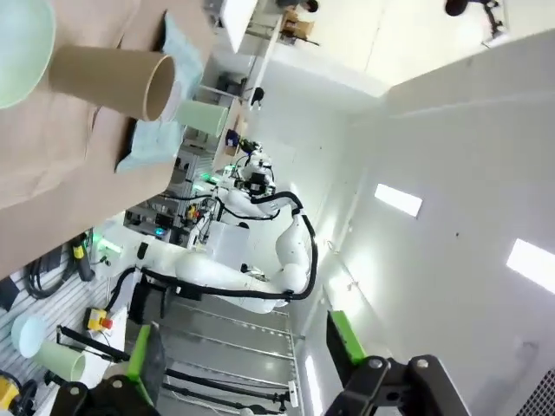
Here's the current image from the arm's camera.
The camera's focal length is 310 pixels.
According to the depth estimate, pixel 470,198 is 6.3 ft from the camera.
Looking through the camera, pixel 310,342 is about 13.5 ft away.
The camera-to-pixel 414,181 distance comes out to 9.2 ft.
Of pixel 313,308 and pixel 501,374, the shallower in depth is pixel 501,374.
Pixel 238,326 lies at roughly 14.6 ft from the camera.
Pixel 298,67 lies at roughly 12.6 ft from the camera.
